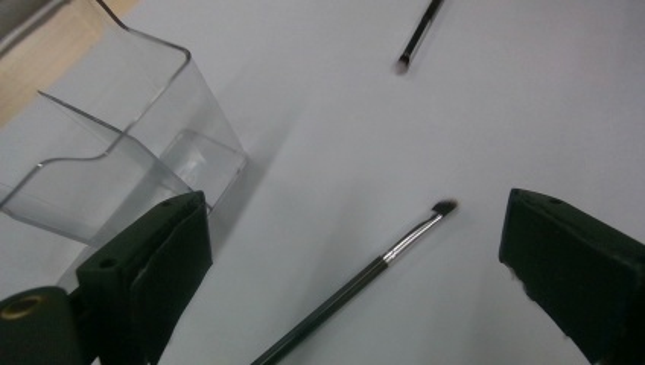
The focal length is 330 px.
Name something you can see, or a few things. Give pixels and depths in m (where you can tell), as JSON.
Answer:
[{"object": "short black makeup brush", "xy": [364, 277], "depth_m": 0.174}, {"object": "clear acrylic organizer", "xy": [114, 145]}, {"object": "longer black brush", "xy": [419, 34], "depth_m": 0.242}]

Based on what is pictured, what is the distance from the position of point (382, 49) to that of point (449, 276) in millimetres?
166

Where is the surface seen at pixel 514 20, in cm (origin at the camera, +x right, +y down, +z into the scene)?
(14.4, -12.2, 24.6)

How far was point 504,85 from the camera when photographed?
0.222m

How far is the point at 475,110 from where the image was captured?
0.215 m

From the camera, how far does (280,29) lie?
0.262 metres

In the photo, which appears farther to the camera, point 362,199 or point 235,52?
point 235,52

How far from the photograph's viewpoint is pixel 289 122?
223 mm

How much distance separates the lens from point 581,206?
0.183 meters

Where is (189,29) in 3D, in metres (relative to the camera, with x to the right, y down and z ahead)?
(-0.110, -0.126, 0.270)

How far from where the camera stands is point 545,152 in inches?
7.82

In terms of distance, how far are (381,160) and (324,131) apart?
1.65 inches

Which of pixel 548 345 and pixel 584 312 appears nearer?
pixel 584 312

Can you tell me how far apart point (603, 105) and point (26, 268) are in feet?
1.203

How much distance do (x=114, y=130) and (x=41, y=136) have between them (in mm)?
97

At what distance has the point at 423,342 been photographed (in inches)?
6.33

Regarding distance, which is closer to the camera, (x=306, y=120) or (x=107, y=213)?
(x=107, y=213)

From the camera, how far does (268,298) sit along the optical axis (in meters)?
0.176
